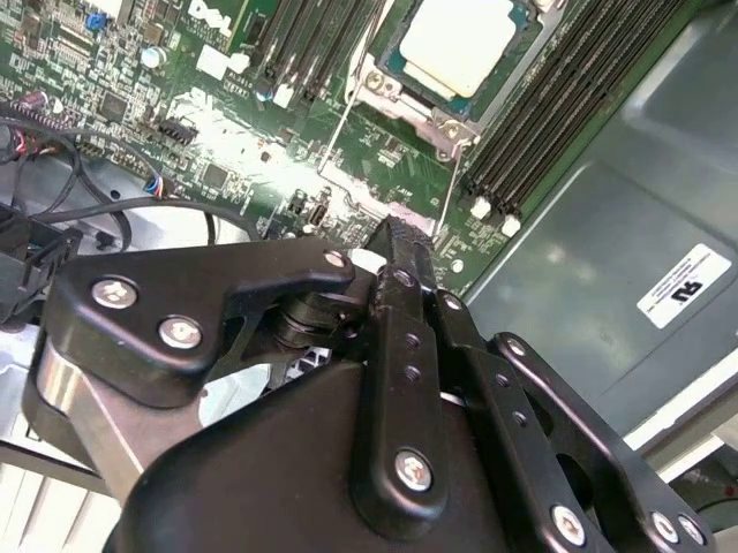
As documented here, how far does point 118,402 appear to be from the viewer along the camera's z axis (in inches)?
2.58

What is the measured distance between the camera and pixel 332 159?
24.5 cm

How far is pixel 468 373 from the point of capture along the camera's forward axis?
9.6 cm

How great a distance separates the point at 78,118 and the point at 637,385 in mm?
278

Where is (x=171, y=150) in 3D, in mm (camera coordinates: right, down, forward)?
(-104, -66, 241)

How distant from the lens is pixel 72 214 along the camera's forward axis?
23.5 cm

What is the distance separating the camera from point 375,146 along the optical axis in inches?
9.50

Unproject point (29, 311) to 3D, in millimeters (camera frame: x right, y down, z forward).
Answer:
(-164, 18, 220)

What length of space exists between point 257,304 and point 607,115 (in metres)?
0.219

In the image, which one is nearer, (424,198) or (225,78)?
(225,78)

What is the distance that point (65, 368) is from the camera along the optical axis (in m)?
0.067

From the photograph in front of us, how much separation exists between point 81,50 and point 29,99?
39 millimetres

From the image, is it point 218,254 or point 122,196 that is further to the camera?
point 122,196

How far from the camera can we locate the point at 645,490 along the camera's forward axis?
0.286 ft

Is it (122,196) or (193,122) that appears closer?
(193,122)

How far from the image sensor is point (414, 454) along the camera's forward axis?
65mm

